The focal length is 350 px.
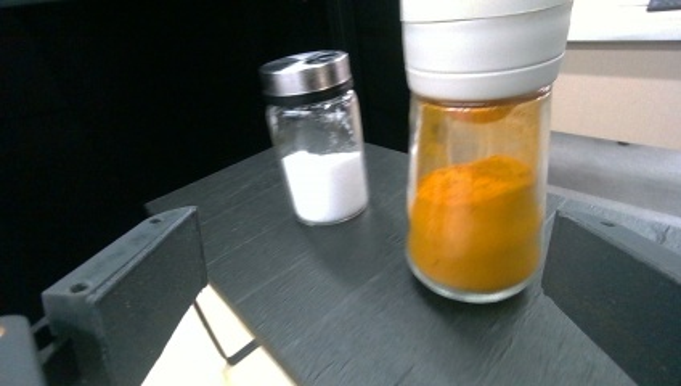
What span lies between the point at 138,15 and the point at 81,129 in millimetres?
239

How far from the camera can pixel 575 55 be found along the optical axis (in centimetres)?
117.5

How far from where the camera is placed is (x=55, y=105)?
600 millimetres

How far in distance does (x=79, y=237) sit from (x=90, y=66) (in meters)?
0.32

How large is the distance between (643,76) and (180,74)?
4.373ft

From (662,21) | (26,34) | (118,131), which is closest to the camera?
(26,34)

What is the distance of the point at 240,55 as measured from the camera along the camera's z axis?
2.638 ft

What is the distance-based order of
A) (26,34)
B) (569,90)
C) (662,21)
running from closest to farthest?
(26,34) < (662,21) < (569,90)

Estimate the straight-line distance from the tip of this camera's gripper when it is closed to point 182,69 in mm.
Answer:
748

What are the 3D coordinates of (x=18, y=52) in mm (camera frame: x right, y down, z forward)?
(-514, -227, 557)

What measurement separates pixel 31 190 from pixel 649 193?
196.9 cm

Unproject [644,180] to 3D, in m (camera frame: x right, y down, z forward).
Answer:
(1.303, -0.055, 1.475)

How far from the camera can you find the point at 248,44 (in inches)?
31.98

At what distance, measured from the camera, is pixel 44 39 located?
0.57 metres

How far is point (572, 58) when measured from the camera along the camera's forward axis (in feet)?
3.89

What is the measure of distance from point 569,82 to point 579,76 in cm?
3.5

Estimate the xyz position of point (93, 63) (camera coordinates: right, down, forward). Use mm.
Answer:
(-441, -234, 622)

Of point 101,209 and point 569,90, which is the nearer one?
point 101,209

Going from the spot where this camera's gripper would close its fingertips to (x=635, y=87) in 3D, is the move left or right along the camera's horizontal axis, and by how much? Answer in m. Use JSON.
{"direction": "right", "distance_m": 0.938}

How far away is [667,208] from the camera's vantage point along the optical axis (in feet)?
4.34

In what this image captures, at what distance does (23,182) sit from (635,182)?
201.3 centimetres

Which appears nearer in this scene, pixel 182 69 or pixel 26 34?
pixel 26 34

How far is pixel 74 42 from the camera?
0.60m

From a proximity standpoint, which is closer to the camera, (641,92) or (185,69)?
(185,69)

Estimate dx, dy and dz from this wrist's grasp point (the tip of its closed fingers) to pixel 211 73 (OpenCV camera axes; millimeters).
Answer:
(-292, -275, 656)

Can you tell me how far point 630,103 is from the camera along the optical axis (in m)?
1.14
